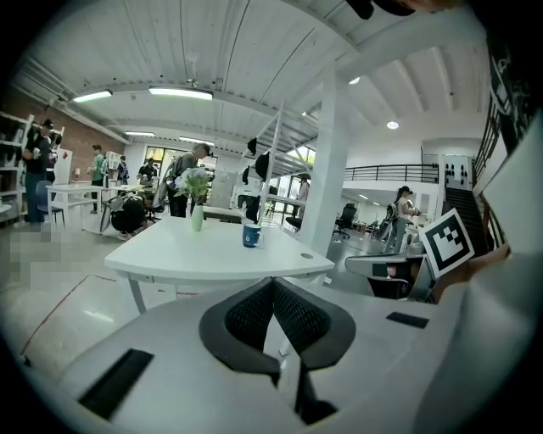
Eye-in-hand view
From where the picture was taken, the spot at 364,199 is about 5.721 m away.
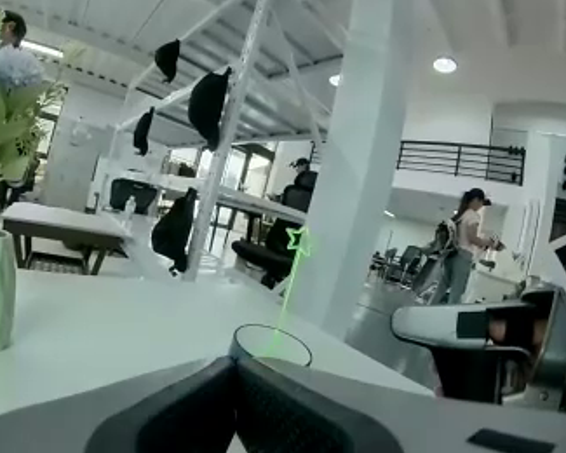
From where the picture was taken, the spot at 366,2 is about 1.093 m away.
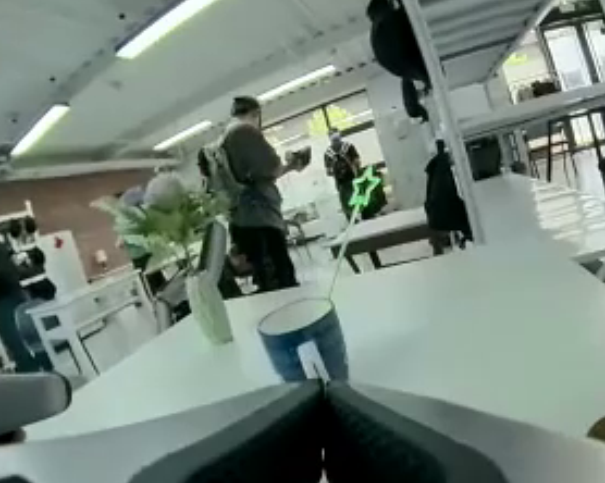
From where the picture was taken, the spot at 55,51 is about 2.603 m away.
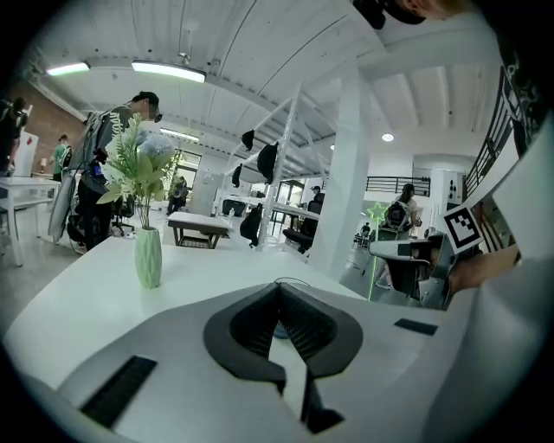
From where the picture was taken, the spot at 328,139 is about 1.356 m away.
